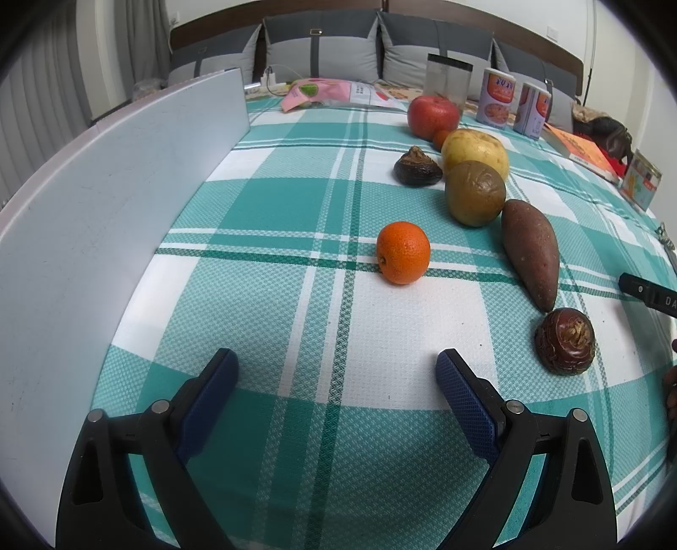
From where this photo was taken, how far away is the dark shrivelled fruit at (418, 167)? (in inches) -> 7.5
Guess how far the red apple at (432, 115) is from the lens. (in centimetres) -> 24.9
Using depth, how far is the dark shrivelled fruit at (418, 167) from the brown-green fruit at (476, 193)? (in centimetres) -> 5.9
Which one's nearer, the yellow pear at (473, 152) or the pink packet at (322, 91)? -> yellow pear
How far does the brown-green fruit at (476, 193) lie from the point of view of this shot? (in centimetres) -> 14.8
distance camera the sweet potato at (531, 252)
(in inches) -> 4.9
